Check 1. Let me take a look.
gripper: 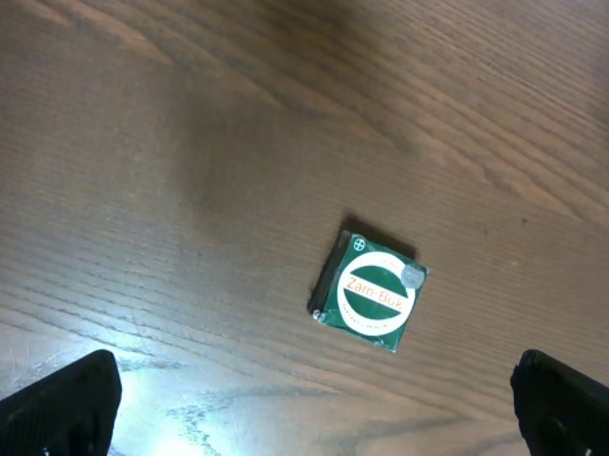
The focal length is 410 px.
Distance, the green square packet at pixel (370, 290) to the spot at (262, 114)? 13.6 centimeters
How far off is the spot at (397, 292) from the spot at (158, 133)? 18.4 centimeters
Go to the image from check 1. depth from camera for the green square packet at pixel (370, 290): 26.8 centimeters
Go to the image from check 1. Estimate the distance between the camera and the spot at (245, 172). 27.1 centimeters
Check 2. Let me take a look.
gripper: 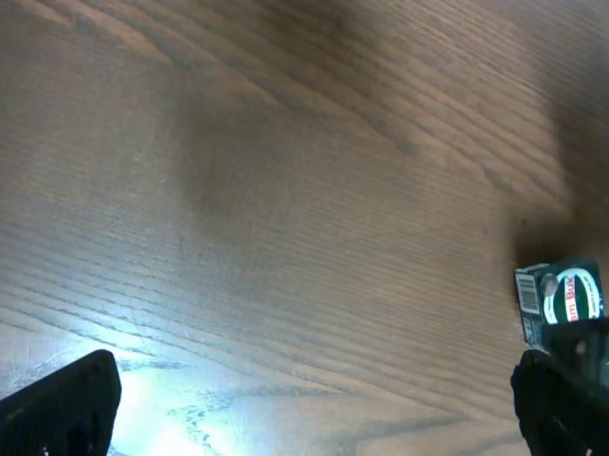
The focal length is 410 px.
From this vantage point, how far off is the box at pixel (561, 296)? 30.7 centimeters
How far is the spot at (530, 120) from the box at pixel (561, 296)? 14.3 centimeters
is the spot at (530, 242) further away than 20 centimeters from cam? yes
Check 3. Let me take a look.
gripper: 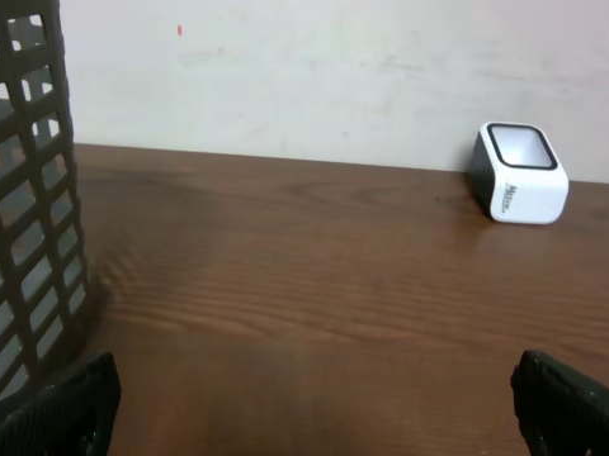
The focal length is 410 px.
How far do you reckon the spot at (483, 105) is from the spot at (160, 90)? 44.9 centimeters
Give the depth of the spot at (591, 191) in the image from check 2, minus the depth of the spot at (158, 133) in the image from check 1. 9.5 centimeters
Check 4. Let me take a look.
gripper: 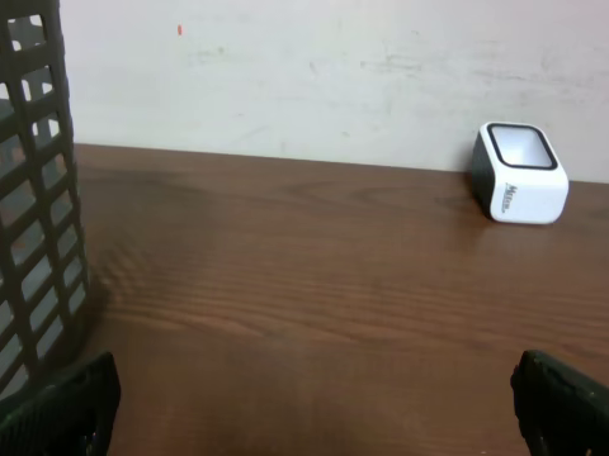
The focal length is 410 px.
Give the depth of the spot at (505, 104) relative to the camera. 57.0 centimeters
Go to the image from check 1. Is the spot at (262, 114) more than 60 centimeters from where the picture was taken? no
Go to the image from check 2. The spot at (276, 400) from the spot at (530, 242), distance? 23.7 centimeters
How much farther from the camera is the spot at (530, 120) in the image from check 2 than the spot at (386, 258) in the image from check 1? 6.2 centimeters
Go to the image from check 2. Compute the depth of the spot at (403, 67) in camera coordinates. 30.1 centimeters
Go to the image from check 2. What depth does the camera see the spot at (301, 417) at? 28.3 centimeters
